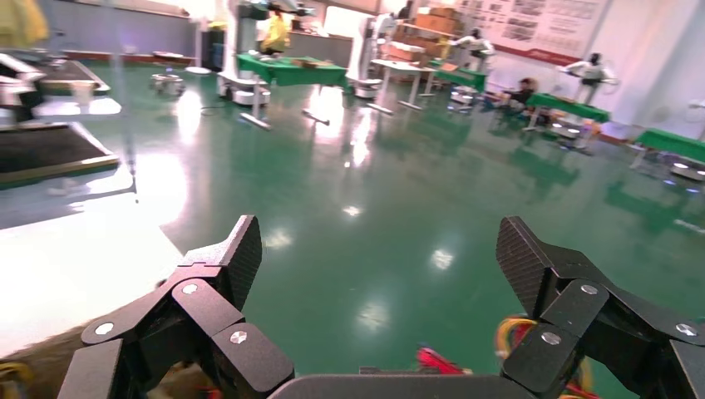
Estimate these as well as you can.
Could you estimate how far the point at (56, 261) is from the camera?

81.9 cm

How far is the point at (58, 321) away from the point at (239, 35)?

435.4 cm

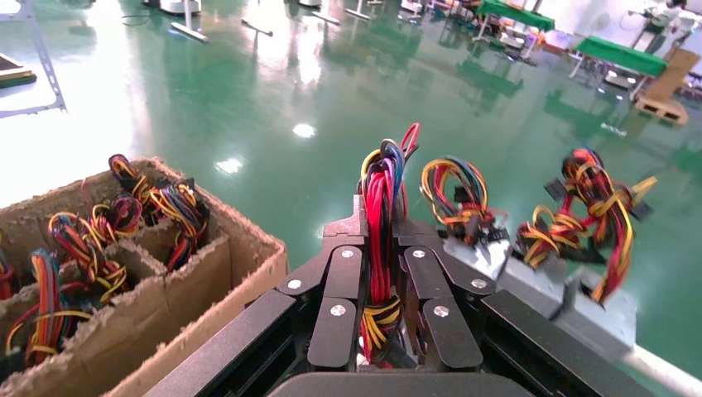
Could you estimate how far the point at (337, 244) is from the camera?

12.0 cm

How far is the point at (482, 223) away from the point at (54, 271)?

48.9 cm

